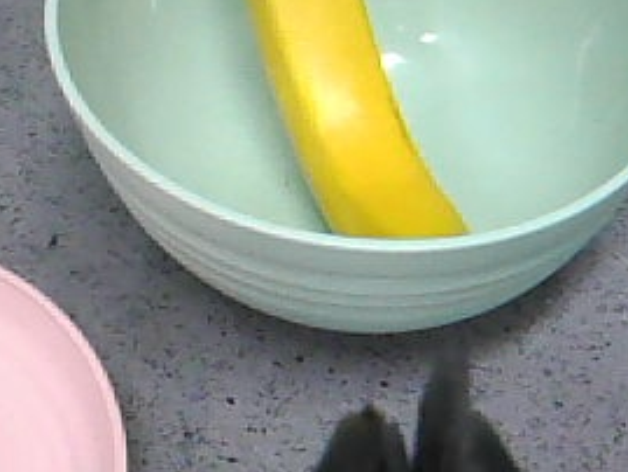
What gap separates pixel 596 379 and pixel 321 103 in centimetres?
13.1

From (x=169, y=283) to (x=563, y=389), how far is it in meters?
0.140

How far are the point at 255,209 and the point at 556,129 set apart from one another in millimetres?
112

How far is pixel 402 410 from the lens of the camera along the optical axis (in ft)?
1.216

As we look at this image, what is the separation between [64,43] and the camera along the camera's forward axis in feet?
1.130

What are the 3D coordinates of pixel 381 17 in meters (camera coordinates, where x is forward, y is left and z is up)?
(0.449, -0.027, 0.086)

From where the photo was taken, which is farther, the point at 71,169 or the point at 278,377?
the point at 71,169

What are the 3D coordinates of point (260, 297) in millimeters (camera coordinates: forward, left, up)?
(331, 15, -18)

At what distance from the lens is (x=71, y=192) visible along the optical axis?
0.429 m

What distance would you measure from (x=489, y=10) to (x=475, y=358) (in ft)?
0.452

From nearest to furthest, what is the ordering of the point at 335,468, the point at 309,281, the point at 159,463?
the point at 335,468 → the point at 309,281 → the point at 159,463

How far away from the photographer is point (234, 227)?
29.6 centimetres

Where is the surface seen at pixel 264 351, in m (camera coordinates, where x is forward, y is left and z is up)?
(0.384, 0.016, -0.038)

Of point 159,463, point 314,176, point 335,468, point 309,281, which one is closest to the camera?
point 335,468

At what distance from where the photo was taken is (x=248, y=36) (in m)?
0.439

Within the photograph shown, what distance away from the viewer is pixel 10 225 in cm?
41.8

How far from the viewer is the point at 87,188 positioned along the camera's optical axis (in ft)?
1.412

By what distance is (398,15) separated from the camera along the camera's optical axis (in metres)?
0.448

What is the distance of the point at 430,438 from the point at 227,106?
334mm

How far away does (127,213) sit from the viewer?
423 millimetres

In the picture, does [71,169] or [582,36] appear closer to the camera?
[582,36]

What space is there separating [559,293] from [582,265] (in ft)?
0.054
